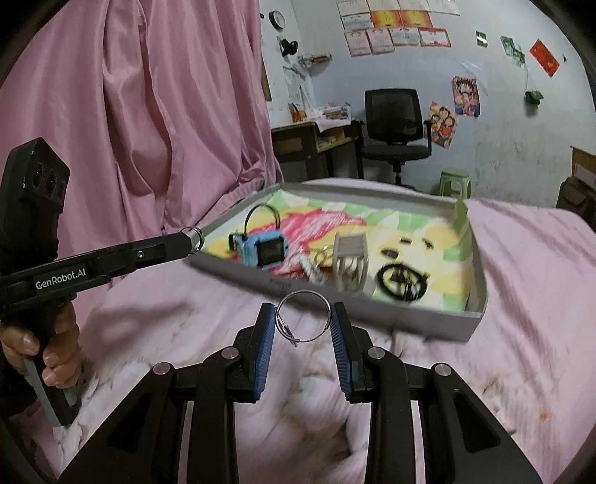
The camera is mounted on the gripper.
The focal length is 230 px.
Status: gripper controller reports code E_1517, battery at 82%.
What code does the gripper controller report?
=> E_1517
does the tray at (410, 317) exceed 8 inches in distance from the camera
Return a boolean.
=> False
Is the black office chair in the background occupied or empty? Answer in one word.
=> Empty
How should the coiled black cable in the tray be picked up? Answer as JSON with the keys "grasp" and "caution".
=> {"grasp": "pinch several loops of the coil together from above", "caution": "lift slowly so it does not unravel or snag nearby items"}
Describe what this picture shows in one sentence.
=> A gripper holds a thin metal ring in front of a grey-rimmed tray of small items on a pink cloth, with a hand holding another black device at the left and a desk and chair in the background.
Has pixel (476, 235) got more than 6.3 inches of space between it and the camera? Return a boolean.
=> True
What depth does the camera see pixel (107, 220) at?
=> ~16.1 inches.
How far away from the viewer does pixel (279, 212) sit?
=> ~15.5 inches.
